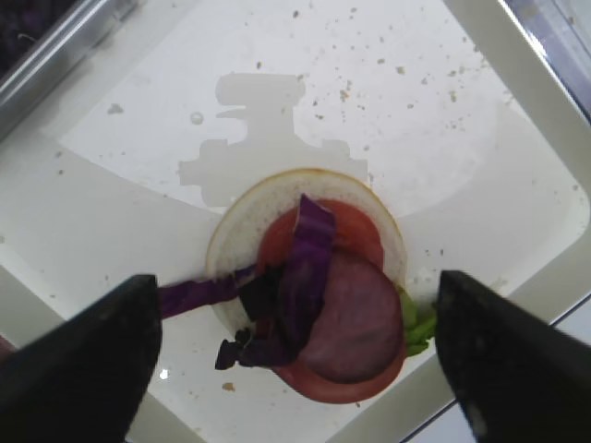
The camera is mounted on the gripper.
How far forward of the tool tip is the tomato slice located at <356, 229>, along the tool axis?
(A) 49 mm
(B) 78 mm
(B)
Am I, at my fingertips, closer than 32 mm to the meat patty located at <355, 318>?
(A) Yes
(B) No
(B)
Operator question: how far should I jog the arm left/right and up/down to center on the cabbage located at <286, 308>?
(A) 4 mm left and 36 mm down
(B) 4 mm left and 36 mm up
(A)
Relative to my gripper, is the tomato slice located at <356, 229> on the left or the right?
(A) right
(B) left
(A)
What is the projected distance from the fingertips to the cabbage located at <286, 308> along the approach direction?
(A) 50 mm
(B) 25 mm
(A)
